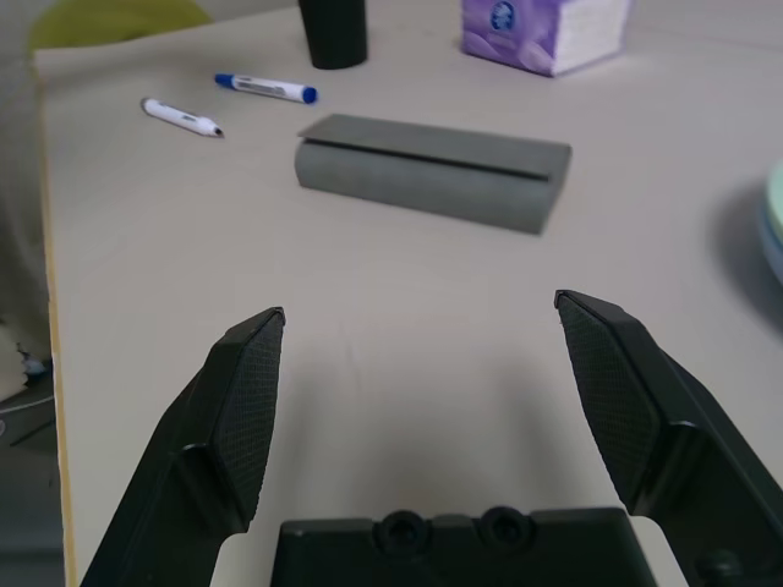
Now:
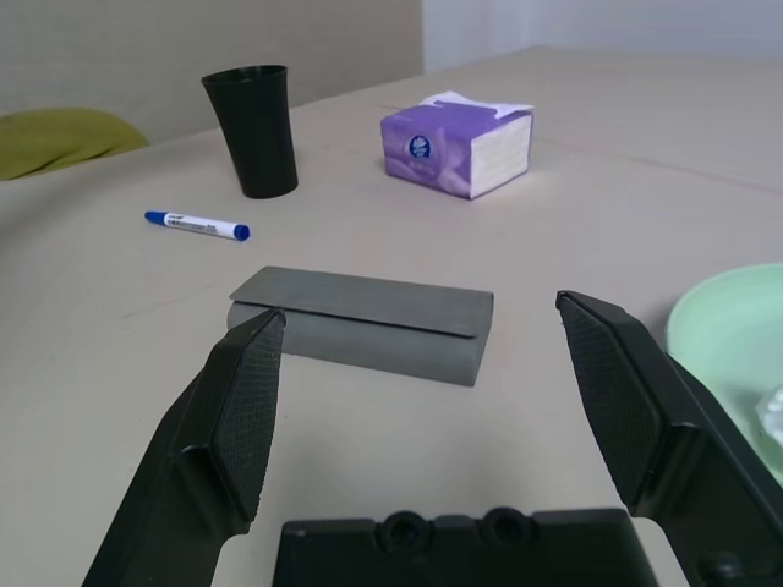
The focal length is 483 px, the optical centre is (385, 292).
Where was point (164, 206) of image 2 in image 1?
[232, 70]
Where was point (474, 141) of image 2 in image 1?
[564, 6]
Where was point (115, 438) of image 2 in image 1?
[183, 253]
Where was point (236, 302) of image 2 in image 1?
[305, 141]
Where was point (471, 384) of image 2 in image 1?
[539, 232]
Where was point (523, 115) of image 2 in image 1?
out of view
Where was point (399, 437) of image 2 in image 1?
[458, 270]
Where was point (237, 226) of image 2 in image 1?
[306, 89]
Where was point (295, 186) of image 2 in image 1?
[365, 58]
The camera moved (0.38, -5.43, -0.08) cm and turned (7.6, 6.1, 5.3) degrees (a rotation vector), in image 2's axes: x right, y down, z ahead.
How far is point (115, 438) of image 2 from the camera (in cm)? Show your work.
In image 1: (183, 253)
Lens distortion: small
With the camera's turn undone = (183, 253) rotated by (-7.6, -6.1, -5.3) degrees = (119, 339)
Disparity in y = 339 - 438 = -99 px
Pixels from centre = 339 - 292 = 47 px
Depth = (focal length * move down - pixels from centre * move ahead) / disparity = (483 * (-5.43) - 47 * (-0.08)) / (-99) = (-2622.69 - (-3.76)) / (-99) = -2618.93 / (-99) = 26.5 cm
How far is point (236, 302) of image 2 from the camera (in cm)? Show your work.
In image 1: (305, 141)
Lens distortion: small
With the camera's turn undone = (305, 141) rotated by (-7.6, -6.1, -5.3) degrees = (244, 216)
Disparity in y = 216 - 302 = -86 px
Pixels from centre = 216 - 292 = -76 px
Depth = (focal length * move down - pixels from centre * move ahead) / disparity = (483 * (-5.43) - (-76) * (-0.08)) / (-86) = (-2622.69 - 6.08) / (-86) = -2628.77 / (-86) = 30.6 cm
